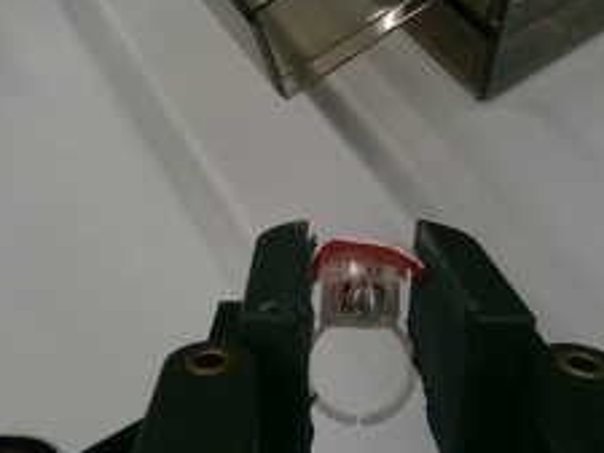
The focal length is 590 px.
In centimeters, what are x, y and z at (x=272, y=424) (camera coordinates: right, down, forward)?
(-0.4, 2.6, 7.7)

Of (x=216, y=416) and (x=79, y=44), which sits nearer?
(x=216, y=416)

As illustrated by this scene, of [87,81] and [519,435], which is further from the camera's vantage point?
[87,81]

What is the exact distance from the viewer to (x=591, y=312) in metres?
0.19

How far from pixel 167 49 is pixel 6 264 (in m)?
0.12

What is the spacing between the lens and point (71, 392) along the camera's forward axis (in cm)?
20.3

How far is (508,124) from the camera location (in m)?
0.23

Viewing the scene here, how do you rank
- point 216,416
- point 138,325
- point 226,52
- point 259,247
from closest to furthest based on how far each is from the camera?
point 216,416 → point 259,247 → point 138,325 → point 226,52

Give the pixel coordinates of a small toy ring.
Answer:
(358,293)

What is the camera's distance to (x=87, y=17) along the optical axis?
0.29m

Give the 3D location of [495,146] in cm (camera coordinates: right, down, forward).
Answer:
(7.4, -3.1, 22.5)

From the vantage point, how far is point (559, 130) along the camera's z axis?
0.22 meters

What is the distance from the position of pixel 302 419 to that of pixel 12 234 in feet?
0.66

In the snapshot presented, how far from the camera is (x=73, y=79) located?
0.27 m

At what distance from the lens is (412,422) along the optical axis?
0.602 ft

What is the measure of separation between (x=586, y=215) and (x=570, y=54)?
0.08 meters

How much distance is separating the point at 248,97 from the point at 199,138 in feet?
0.09

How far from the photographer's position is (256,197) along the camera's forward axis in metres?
0.23
